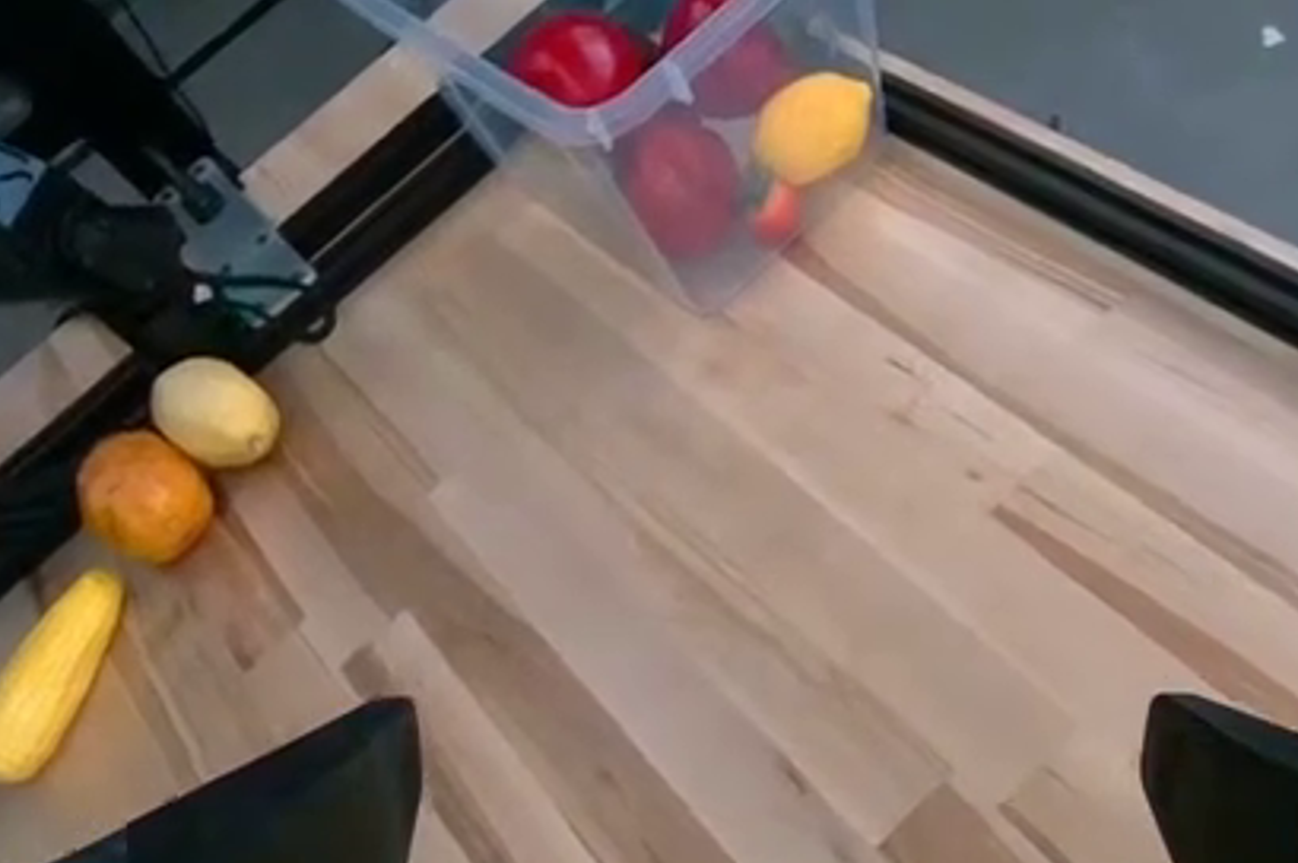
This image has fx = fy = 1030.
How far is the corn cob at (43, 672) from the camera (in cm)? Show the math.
Physical span ≈ 4.3 cm
Opposite edges: (14, 653), (85, 700)
Span in the image = √((85 − 14)² + (700 − 653)²) = 85 px
Distance = focal length × physical span / span in the image = 1030 × 4.3 / 85 = 52.1 cm
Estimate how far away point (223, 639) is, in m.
0.548
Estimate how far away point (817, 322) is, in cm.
51.8
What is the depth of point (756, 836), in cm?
41.3
